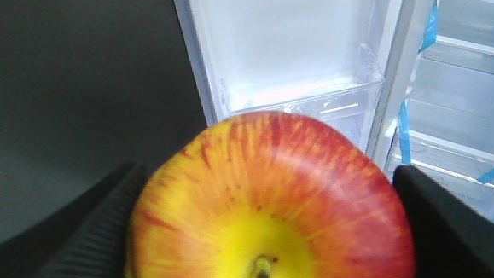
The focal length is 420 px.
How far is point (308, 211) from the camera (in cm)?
9.3
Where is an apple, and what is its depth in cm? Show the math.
Pixel: (274, 188)
Endpoints: (134, 209), (403, 209)
Span in the image = 403 − 134 = 269 px
True span ≈ 6.2 cm
Distance = focal length × true span ÷ span in the image = 420 × 6.2 ÷ 269 = 9.7 cm
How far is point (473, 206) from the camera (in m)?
1.21
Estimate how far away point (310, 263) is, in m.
0.09
